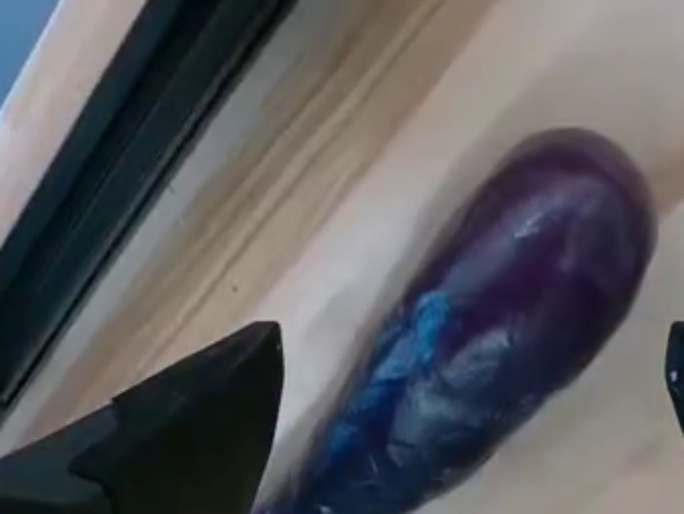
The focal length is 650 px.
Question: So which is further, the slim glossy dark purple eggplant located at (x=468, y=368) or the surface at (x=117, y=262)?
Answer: The surface at (x=117, y=262)

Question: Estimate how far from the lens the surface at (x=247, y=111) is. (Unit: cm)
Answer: 15.9 cm

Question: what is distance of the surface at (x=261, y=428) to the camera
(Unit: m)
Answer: 0.098 m

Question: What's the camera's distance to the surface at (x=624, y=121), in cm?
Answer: 13.6 cm

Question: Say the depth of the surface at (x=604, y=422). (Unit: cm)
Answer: 16.4 cm

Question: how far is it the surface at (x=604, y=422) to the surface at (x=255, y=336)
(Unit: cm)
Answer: 10.8 cm

